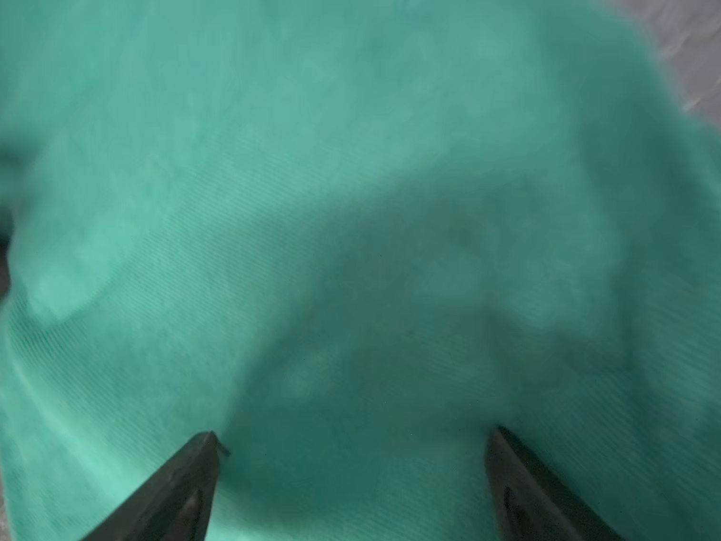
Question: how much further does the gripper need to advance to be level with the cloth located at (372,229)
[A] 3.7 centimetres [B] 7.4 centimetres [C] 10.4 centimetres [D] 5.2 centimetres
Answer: A

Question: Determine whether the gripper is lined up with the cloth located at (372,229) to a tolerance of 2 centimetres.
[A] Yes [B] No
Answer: B

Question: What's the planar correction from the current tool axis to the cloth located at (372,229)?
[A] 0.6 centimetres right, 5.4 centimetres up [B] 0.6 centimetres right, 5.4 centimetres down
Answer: A

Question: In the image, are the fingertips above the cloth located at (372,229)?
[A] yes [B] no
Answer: B

